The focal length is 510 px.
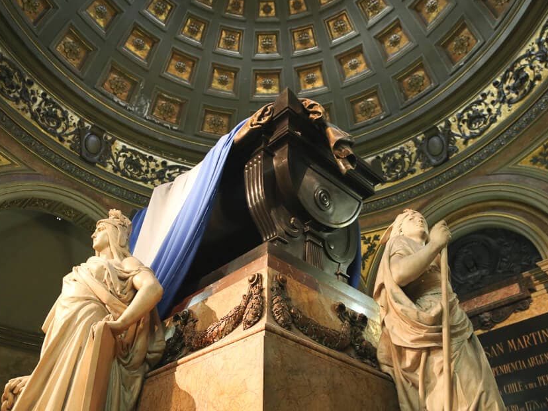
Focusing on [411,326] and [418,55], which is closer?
[411,326]

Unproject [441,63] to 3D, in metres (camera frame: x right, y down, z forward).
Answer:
(3.13, -2.65, 9.58)

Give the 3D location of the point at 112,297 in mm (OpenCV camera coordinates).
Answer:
(-778, 442, 2436)

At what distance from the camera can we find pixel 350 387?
228 centimetres

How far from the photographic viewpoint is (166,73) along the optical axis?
1059 centimetres

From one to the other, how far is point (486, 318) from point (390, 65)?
5.37 m

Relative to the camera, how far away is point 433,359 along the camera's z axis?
87.9 inches

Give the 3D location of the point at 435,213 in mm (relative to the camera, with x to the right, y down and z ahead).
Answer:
(2670, 131, 8438)

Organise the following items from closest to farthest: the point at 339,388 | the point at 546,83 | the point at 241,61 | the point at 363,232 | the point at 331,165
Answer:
the point at 339,388 → the point at 331,165 → the point at 546,83 → the point at 363,232 → the point at 241,61

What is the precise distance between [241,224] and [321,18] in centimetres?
880

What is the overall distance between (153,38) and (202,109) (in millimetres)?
1748

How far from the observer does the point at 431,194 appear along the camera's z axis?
8721mm

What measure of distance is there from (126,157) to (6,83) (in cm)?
228

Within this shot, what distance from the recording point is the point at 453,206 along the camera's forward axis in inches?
327

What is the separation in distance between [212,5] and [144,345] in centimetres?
989

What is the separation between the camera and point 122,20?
33.1 feet

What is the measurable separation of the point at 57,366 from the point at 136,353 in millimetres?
382

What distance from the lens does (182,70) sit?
10.8m

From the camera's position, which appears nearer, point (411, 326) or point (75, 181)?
point (411, 326)

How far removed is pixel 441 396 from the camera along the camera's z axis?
213 centimetres

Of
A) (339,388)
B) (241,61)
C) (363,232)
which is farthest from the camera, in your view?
(241,61)

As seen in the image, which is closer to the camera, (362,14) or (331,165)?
(331,165)

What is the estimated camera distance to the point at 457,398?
2110 mm
